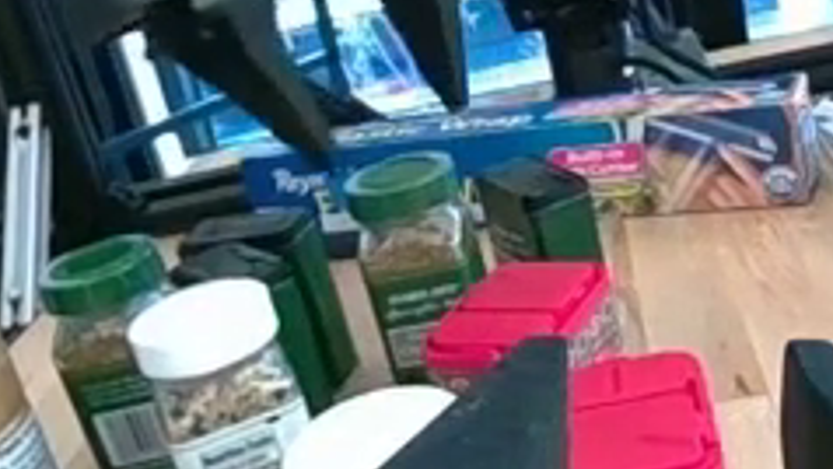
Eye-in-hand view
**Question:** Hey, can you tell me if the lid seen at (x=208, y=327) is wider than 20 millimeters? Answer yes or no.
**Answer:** yes

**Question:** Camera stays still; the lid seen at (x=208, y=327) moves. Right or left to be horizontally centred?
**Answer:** right

